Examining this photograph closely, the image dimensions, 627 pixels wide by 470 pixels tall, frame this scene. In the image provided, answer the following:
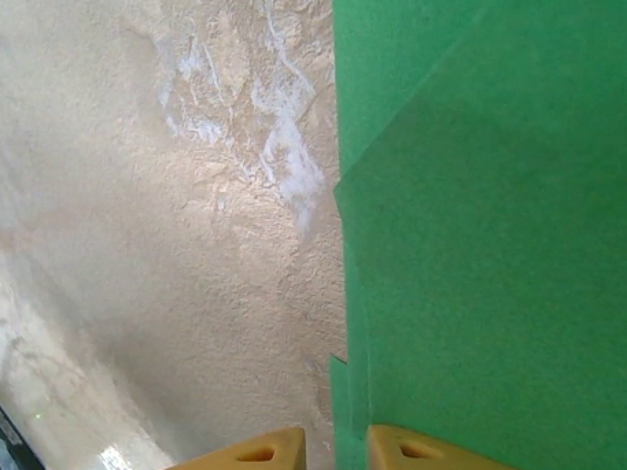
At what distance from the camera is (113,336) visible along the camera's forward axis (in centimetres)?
17.0

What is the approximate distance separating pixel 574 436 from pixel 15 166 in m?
0.179

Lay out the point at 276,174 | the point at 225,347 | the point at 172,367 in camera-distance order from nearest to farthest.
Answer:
the point at 276,174 < the point at 225,347 < the point at 172,367

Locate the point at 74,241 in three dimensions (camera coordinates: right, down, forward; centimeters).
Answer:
(-7.2, 0.2, 16.5)

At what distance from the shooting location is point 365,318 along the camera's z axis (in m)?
0.082

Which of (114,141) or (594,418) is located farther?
(114,141)

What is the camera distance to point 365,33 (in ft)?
0.214

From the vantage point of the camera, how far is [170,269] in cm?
12.5

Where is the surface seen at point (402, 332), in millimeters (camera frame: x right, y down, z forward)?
(13, 14, 78)

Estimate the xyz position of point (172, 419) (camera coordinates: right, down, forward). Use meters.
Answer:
(-0.042, 0.055, 0.160)

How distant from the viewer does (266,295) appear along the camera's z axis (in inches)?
3.95

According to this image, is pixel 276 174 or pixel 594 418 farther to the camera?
pixel 276 174

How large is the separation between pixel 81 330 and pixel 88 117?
9.5 centimetres

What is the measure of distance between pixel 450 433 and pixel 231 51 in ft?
0.217

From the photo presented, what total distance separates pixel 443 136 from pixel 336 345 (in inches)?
1.69

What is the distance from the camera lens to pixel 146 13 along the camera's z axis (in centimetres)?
9.7

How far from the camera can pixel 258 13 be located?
0.077 meters

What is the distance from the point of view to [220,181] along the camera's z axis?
9.9cm

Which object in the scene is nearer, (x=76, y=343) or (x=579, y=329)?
(x=579, y=329)

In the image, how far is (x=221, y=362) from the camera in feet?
0.406

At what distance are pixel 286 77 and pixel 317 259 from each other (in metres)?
0.028

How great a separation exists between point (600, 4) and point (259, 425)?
0.105 meters

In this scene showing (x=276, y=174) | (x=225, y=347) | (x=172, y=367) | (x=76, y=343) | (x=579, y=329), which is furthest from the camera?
(x=76, y=343)
